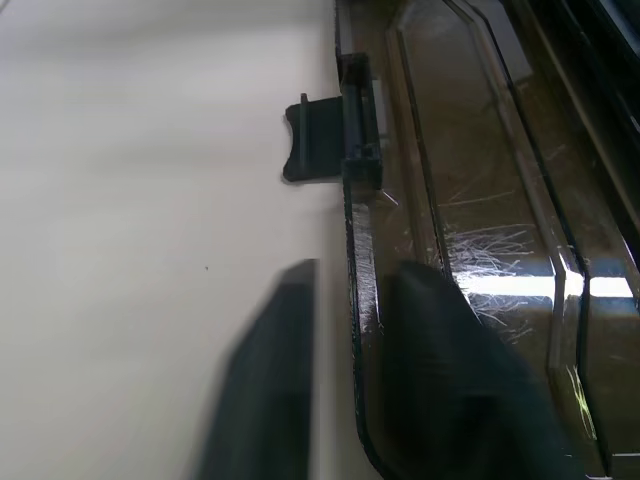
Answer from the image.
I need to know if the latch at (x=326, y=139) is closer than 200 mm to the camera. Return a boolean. true
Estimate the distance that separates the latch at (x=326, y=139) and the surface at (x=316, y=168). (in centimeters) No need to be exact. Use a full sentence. The distance separating the latch at (x=326, y=139) and the surface at (x=316, y=168) is roughly 1 cm.
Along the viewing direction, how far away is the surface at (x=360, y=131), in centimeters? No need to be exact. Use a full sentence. The camera sees the surface at (x=360, y=131) at a depth of 11 cm.
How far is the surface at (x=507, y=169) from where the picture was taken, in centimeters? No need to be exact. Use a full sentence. The estimated depth of the surface at (x=507, y=169) from the camera is 11 cm.
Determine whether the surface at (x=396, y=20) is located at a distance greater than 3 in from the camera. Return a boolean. true
